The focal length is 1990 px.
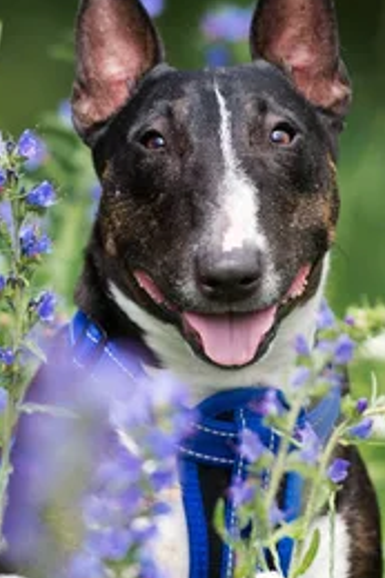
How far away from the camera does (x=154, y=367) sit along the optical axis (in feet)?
11.2

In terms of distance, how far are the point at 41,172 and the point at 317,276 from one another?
165 cm

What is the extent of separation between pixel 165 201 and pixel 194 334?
0.78ft

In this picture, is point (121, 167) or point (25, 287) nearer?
point (25, 287)

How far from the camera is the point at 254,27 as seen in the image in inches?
143

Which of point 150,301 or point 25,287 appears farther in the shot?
point 150,301

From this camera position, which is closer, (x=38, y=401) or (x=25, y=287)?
(x=25, y=287)

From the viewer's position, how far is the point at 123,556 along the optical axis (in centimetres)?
234

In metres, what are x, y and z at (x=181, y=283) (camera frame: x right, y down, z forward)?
(-0.02, -0.01, 3.19)

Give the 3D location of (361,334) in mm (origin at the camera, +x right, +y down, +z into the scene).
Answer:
(234, 63, 2767)

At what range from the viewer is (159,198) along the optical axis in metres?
3.31

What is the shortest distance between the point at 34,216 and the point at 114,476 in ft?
2.02

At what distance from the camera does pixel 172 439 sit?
233 centimetres

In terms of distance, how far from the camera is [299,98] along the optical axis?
3.50 metres

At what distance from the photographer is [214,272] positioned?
310cm

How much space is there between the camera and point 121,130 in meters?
3.50

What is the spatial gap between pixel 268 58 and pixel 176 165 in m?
0.42

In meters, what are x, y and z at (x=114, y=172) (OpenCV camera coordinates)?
(-0.13, -0.20, 3.44)

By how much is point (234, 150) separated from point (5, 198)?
62 centimetres

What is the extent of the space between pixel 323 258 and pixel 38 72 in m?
11.3

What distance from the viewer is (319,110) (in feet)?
11.8
